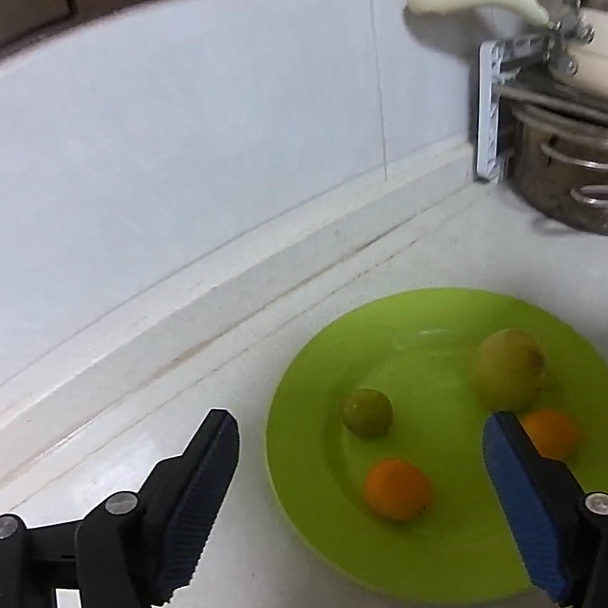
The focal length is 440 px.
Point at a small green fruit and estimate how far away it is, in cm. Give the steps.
Pixel: (367, 411)
Edge pixels: (341, 413), (393, 413)
Size in pixels = 393 − 341 = 52 px
True size ≈ 3.0 cm
Distance = focal length × true size ÷ size in pixels = 440 × 3.0 ÷ 52 = 25.4 cm
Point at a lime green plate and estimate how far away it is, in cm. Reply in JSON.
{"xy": [308, 462], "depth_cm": 23.5}
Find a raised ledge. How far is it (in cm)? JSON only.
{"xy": [150, 333], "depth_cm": 29.4}
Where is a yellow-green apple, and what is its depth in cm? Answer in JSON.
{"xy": [509, 368], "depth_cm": 23.3}
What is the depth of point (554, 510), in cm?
7.3
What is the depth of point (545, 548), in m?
0.069
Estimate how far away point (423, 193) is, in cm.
43.6
